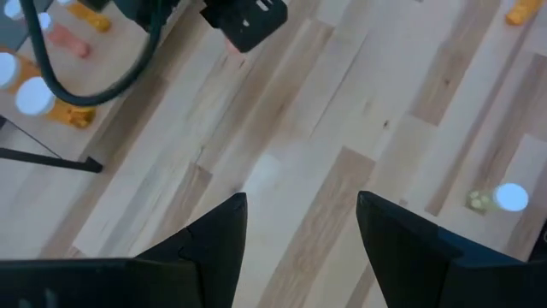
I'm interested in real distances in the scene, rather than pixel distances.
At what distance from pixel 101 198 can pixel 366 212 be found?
41.4 centimetres

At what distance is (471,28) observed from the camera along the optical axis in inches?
14.17

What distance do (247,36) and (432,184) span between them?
269 mm

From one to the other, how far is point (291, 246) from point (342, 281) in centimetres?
7.1

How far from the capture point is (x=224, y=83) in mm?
401

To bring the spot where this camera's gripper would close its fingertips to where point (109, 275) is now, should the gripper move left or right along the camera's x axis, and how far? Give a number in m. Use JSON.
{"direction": "left", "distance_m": 0.032}

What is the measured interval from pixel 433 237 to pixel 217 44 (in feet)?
1.362

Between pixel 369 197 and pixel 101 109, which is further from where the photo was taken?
pixel 101 109

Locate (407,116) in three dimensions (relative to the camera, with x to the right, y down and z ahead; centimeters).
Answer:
(16.7, -5.1, 35.1)

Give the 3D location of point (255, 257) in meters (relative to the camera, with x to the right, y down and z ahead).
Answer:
(-0.025, 0.126, 0.347)

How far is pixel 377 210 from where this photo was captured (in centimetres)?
8.8

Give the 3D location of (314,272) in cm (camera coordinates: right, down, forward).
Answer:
(4.7, 13.9, 33.2)

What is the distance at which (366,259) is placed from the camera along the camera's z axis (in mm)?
326

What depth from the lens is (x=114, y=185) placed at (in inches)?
15.64

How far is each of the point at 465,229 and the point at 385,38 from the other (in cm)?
26.2

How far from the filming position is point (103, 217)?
390 mm

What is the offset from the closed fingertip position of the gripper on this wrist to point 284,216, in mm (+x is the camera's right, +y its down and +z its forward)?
(0, 57, 242)

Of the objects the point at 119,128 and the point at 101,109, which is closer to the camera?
the point at 101,109

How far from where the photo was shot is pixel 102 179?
0.402m

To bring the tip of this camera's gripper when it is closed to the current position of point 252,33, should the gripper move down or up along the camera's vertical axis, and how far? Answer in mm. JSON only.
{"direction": "up", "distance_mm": 123}

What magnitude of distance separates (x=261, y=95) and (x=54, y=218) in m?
0.352

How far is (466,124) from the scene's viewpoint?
0.338 metres

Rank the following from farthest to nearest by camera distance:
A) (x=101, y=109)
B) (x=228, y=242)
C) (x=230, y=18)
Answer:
(x=101, y=109) > (x=230, y=18) > (x=228, y=242)

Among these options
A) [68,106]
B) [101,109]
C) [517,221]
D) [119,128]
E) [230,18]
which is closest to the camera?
[230,18]

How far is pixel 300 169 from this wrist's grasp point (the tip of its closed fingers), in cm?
25.1

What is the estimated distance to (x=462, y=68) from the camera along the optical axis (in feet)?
1.153

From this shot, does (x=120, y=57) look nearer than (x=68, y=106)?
No
